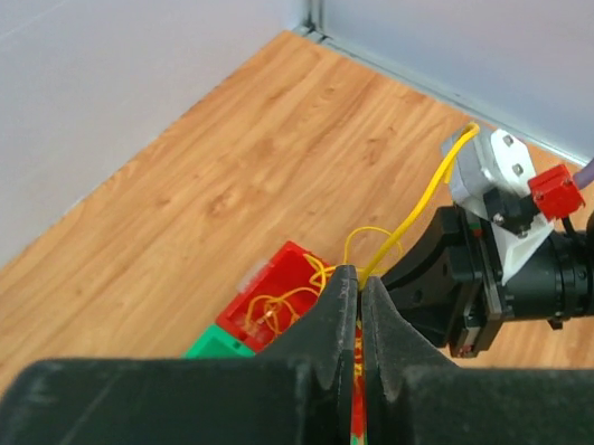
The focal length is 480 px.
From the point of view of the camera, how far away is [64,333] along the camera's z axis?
0.573 metres

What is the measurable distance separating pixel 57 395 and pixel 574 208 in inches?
8.65

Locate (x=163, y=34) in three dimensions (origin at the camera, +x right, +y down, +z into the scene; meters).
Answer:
(-0.168, -0.243, 0.647)

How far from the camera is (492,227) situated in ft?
0.851

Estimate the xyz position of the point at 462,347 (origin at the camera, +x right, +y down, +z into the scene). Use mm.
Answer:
(107, 80, 299)

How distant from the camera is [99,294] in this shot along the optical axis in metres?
0.599

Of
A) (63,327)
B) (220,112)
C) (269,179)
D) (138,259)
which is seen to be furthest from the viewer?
(220,112)

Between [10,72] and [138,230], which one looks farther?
[138,230]

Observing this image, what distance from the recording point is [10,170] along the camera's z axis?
1.863 ft

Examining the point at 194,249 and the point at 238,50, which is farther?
the point at 238,50

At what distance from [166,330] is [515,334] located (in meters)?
0.409

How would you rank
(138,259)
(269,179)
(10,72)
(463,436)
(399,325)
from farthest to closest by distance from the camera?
(269,179) > (138,259) > (10,72) > (399,325) > (463,436)

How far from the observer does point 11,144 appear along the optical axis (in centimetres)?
55.2

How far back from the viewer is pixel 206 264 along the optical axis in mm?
617

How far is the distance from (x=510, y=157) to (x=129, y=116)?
1.843ft

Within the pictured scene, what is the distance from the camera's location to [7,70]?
50.8 centimetres

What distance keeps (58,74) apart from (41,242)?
21.1 centimetres

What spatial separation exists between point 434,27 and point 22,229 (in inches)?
25.99

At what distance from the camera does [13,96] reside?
0.526m

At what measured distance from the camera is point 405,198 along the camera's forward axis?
66.4 centimetres

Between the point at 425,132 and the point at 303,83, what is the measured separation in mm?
215

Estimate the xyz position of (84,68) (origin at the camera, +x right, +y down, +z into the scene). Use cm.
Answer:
(-23.7, -17.4, 57.8)
